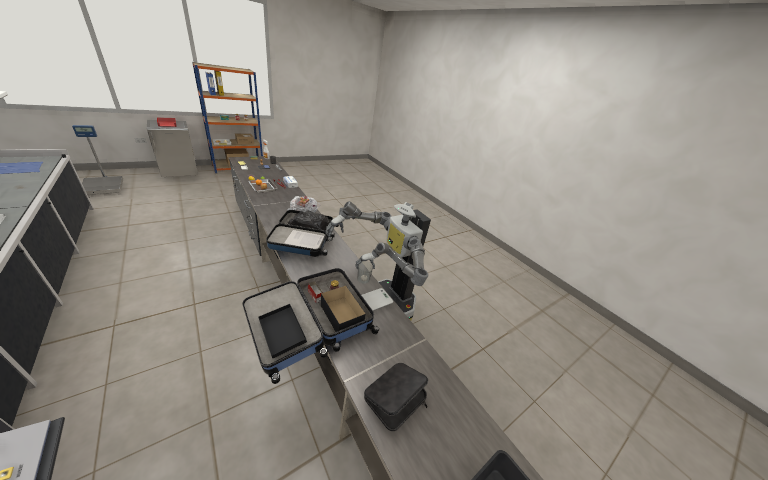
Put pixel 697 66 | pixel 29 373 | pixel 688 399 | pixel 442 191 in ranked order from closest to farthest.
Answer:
pixel 29 373, pixel 697 66, pixel 688 399, pixel 442 191

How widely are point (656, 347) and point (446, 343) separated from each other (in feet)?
8.456

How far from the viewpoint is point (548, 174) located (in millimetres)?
3814

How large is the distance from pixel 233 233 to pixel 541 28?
194.49 inches

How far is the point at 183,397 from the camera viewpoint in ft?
6.747

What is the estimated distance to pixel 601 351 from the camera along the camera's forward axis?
308.4 cm

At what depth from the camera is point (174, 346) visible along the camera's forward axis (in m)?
2.367

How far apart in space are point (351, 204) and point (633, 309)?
3.689m

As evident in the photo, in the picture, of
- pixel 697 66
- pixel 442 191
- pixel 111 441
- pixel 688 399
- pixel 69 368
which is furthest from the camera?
pixel 442 191

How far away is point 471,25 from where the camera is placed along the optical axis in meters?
4.323

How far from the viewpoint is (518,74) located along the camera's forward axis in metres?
3.884

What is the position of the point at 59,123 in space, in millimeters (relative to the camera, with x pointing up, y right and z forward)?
(1791, -4989, 4188)

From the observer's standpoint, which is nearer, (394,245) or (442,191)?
(394,245)

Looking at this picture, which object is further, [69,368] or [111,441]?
[69,368]

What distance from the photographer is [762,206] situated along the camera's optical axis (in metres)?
2.411

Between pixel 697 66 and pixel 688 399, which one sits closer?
pixel 697 66

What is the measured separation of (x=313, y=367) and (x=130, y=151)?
527.4 centimetres

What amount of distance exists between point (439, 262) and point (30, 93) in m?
6.343

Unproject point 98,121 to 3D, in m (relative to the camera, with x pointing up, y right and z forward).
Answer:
(1.914, -4.613, 4.402)

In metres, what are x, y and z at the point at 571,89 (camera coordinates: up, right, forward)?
(1.879, 2.341, 3.401)

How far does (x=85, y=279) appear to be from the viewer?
2795mm

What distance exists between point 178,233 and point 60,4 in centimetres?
343.6

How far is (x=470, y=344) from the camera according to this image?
9.446ft
